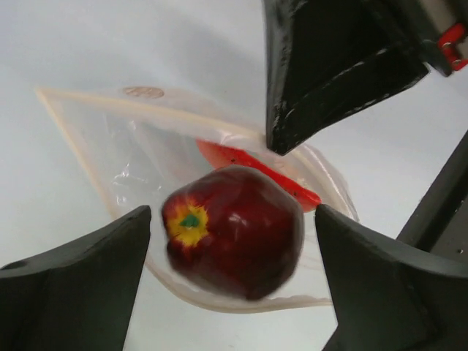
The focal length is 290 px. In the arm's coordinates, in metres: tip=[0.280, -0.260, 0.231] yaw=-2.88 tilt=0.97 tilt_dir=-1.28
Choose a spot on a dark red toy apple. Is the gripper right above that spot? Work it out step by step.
Dark red toy apple: pixel (235, 226)
Where the gripper would land: (232, 211)
Offset right in the image ≈ 0.002 m
Offset up in the image ≈ -0.008 m
Image right, in the arm's axes = (cos(yaw), sin(yaw)) = (cos(-2.88), sin(-2.88)) = (-0.966, -0.259)
Image up, in the arm's axes = (-sin(yaw), cos(yaw)) = (0.259, -0.966)
Move = offset right × image right + offset up × image up = 0.002 × (-0.966, -0.259) + (-0.008) × (0.259, -0.966) = (-0.004, 0.007) m
New position = tip + move = (0.280, -0.260) + (-0.004, 0.007) = (0.276, -0.253) m
Distance to move = √((-0.004)² + 0.007²) = 0.008 m
Lined up (within 0.02 m)? 0.008 < 0.02, so yes
